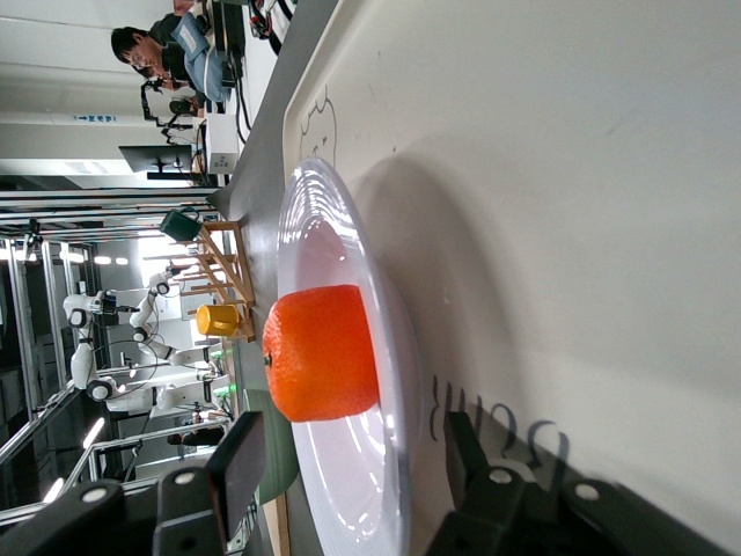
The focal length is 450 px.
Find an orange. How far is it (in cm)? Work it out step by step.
Location: (322, 353)
Edge pixels: (307, 290), (330, 420)
Size in the image = √((330 - 307)² + (420 - 290)²) = 132 px
Real size ≈ 6.4 cm
Depth = focal length · real size / size in the image = 450 · 6.4 / 132 = 21.8 cm
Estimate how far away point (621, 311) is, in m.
0.100
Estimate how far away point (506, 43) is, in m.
0.128
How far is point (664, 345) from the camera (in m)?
0.090
